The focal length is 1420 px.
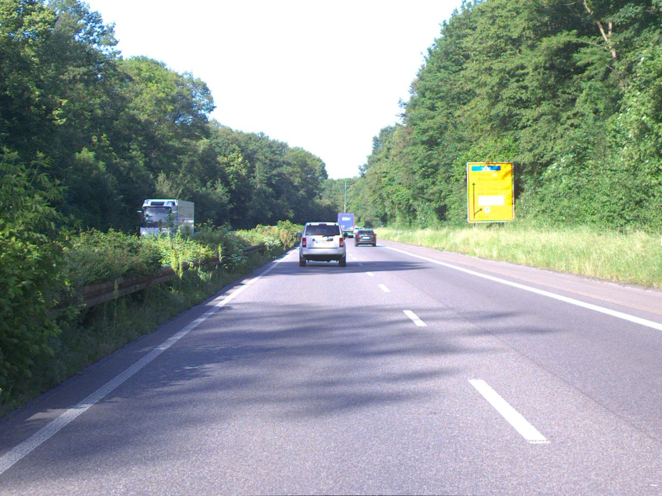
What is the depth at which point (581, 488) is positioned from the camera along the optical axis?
8.34 m

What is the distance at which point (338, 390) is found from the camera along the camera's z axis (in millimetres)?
13312

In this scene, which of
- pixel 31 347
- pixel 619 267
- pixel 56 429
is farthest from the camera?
pixel 619 267

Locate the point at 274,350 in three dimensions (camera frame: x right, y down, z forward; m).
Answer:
(-0.70, 1.27, 17.58)

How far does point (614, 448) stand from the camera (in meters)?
9.86

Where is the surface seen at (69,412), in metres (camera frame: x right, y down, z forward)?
(-2.14, 1.34, 11.66)

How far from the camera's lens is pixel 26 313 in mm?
12561

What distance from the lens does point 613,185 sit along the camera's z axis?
196 ft

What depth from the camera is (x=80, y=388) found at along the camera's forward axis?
529 inches

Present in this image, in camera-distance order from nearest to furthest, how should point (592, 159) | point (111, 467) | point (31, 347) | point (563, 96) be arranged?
point (111, 467)
point (31, 347)
point (592, 159)
point (563, 96)

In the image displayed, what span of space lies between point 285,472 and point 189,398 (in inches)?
164

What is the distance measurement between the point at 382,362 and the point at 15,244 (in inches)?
205

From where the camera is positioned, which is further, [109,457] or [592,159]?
[592,159]

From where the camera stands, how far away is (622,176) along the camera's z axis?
5813 cm

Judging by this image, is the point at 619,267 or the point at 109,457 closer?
the point at 109,457

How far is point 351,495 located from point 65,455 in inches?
90.3

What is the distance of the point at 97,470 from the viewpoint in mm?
8997

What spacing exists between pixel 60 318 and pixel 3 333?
4.18ft

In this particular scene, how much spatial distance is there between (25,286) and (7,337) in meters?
0.54

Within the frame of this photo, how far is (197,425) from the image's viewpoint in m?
11.0

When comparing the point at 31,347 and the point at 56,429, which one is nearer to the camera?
the point at 56,429

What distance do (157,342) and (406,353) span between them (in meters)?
3.49

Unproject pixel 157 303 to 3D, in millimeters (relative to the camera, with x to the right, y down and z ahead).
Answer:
(-2870, 907, 23430)
